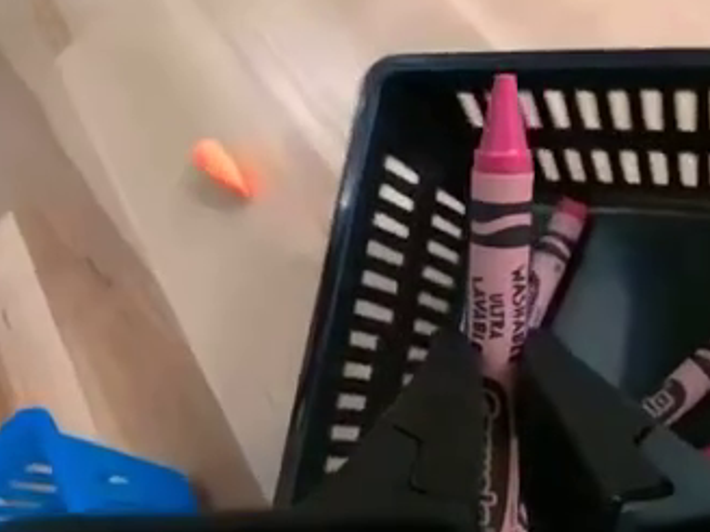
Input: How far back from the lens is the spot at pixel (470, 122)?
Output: roughly 171 mm
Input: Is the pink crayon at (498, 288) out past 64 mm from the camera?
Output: yes
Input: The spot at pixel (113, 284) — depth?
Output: roughly 258 mm
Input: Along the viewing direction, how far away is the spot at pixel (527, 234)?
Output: roughly 94 mm
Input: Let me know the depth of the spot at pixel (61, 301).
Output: roughly 267 mm
